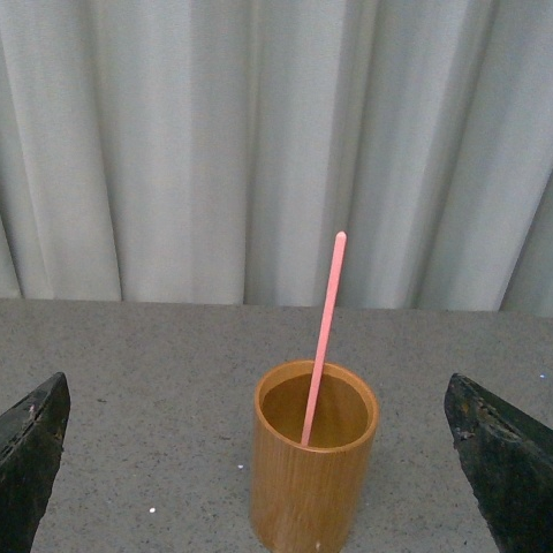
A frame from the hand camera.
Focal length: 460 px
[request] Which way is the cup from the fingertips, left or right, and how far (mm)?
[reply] Right by 52 mm
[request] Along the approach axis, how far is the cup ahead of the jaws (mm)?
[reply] 108 mm
